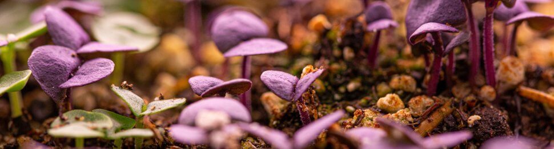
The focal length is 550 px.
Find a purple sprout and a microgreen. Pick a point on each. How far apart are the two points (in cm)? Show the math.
Purple sprout: at (68, 58), depth ≈ 11.9 cm
Microgreen: at (290, 87), depth ≈ 10.7 cm
Offset across the image ≈ 4.8 cm
Depth offset = 11.9 − 10.7 = 1.2 cm
Distance = √(offset across the image² + depth offset²) = √(4.8² + 1.2²) = 4.9 cm
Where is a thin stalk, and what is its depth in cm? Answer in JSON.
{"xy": [489, 48], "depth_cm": 12.6}
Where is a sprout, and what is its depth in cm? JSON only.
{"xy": [243, 39], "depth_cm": 13.7}
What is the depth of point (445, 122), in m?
0.12
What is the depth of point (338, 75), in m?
0.15
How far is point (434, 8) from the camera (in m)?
0.12
